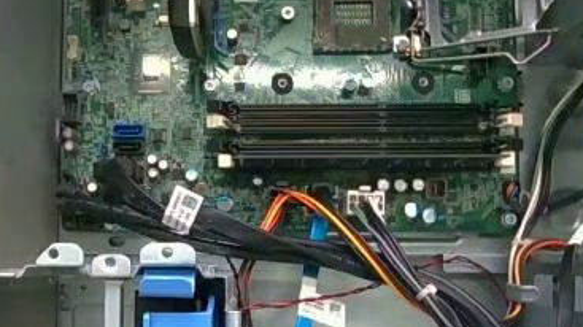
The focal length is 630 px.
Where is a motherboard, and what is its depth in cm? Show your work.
Pixel: (294, 11)
Edges: (65, 25), (521, 39)
Size in pixels = sqrt((521 - 65)^2 + (39 - 25)^2) = 456 px
Real size ≈ 23.8 cm
Depth = focal length * real size / size in pixels = 630 * 23.8 / 456 = 32.9 cm
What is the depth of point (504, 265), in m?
0.33
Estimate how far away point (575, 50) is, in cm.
31.7
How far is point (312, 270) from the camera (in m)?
0.29
